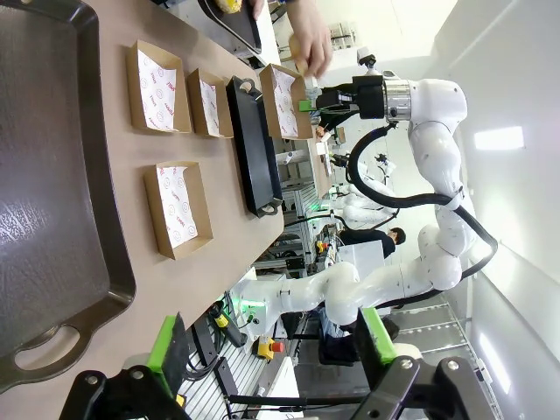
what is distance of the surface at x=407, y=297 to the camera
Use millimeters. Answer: 809 millimeters.
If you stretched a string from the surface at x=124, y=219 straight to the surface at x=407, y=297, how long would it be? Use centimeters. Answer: Just about 73.5 centimeters.
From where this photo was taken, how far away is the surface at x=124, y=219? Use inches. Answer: It's 15.2 inches away.
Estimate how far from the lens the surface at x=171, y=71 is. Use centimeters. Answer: That's 51.0 centimeters.
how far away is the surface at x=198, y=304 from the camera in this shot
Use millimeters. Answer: Roughly 529 millimeters.
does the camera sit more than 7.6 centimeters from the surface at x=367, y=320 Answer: Yes
